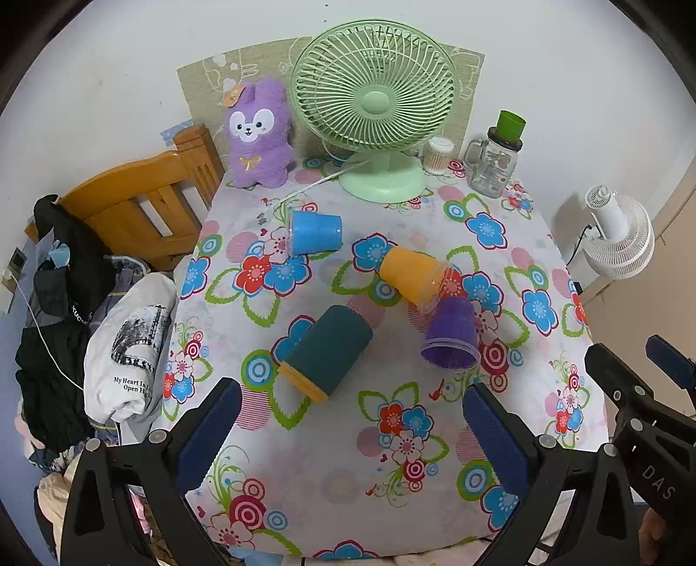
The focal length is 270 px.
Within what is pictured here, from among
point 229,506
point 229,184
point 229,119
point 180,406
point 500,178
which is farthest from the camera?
point 229,184

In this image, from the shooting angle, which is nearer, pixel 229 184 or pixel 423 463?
pixel 423 463

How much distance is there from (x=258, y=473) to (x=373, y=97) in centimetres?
47.8

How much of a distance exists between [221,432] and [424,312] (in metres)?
0.319

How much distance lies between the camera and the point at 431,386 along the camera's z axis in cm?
31.8

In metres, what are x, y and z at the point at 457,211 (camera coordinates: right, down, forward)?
(0.203, -0.173, 0.456)

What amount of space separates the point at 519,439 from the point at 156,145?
755 mm

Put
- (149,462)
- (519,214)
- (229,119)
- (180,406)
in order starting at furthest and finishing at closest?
(519,214) > (229,119) > (180,406) > (149,462)

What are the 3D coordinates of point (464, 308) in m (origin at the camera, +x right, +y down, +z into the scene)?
(0.138, 0.007, 0.303)

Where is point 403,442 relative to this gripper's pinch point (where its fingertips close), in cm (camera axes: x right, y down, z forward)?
(6.4, 13.3, 15.7)

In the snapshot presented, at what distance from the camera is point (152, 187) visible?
488 millimetres

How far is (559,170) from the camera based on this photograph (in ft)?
1.733

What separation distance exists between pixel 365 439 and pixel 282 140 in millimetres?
511

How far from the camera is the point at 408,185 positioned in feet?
1.522

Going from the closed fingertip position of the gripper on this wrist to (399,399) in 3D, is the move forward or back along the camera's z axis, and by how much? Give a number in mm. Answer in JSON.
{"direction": "forward", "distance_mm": 182}

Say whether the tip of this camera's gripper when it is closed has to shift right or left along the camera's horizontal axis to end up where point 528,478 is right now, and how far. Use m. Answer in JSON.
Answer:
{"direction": "right", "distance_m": 0.054}

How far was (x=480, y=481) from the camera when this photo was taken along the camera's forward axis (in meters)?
0.255

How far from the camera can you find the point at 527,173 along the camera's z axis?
1.839 ft

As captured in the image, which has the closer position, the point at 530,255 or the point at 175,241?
the point at 530,255

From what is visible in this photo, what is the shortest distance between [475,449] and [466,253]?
0.304 meters

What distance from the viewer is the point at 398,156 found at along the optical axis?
1.637 ft

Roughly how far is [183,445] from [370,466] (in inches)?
10.65

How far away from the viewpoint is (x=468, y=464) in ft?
0.879

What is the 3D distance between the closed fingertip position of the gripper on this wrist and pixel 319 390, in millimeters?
155

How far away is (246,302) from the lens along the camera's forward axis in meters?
0.375

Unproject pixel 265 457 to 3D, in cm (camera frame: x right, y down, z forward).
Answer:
(-10.5, 19.0, 27.8)

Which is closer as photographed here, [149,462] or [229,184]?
[149,462]
